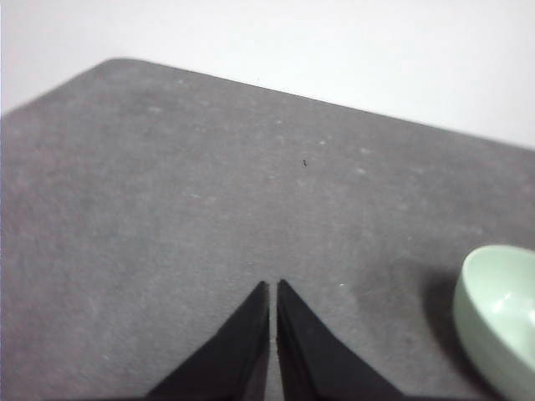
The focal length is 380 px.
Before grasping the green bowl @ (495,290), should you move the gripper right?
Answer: Yes.
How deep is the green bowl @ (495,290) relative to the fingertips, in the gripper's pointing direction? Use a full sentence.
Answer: In the pointing direction, the distance still to close between the jaws and the green bowl @ (495,290) is 0.154 m.
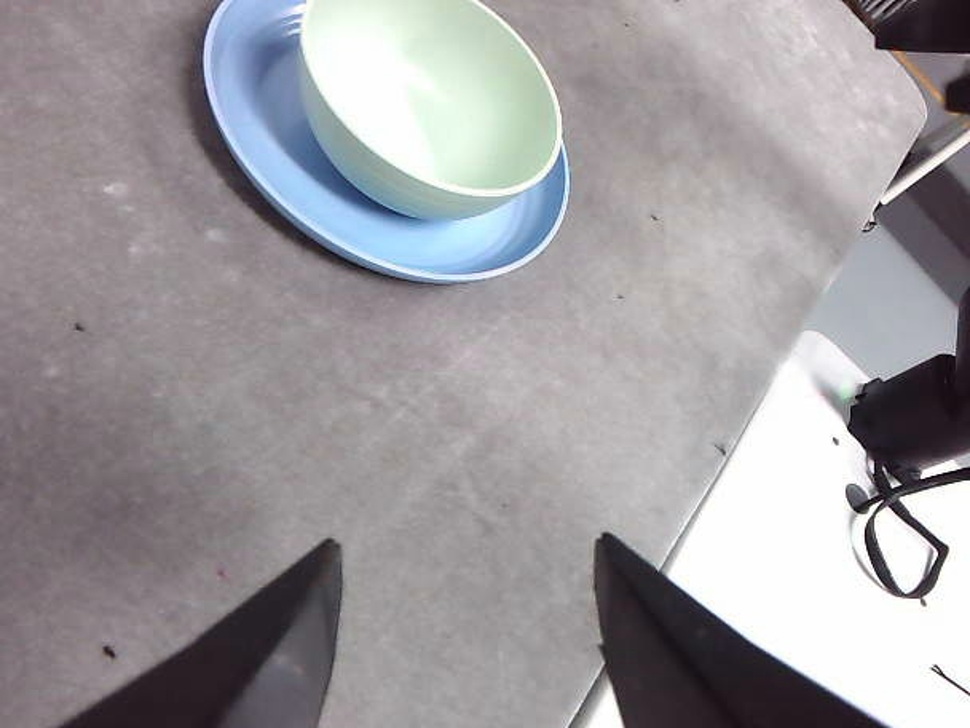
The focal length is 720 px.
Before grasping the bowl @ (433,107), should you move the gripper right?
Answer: No.
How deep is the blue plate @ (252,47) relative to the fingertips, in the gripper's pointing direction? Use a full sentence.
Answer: In the pointing direction, the distance still to close between the jaws and the blue plate @ (252,47) is 0.298 m.
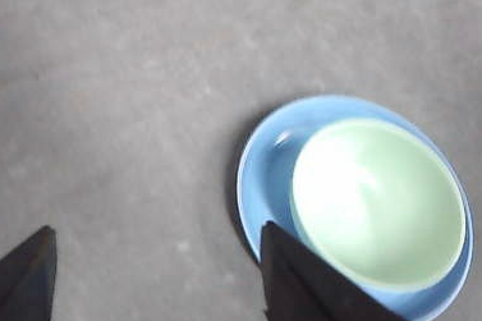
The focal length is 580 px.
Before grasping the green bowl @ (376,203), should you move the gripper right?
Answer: Yes.
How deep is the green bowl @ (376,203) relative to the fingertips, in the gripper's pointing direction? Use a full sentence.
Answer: In the pointing direction, the distance still to close between the jaws and the green bowl @ (376,203) is 0.337 m.
